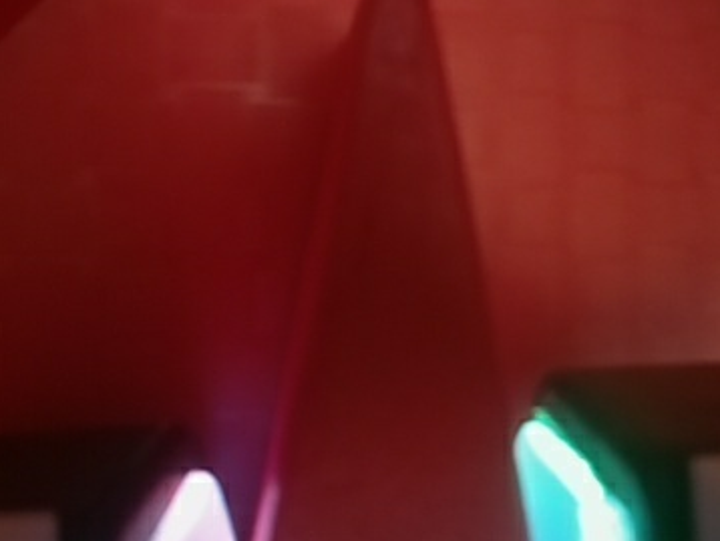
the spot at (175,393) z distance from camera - 7 cm.
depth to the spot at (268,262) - 7 cm.
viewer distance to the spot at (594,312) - 7 cm.
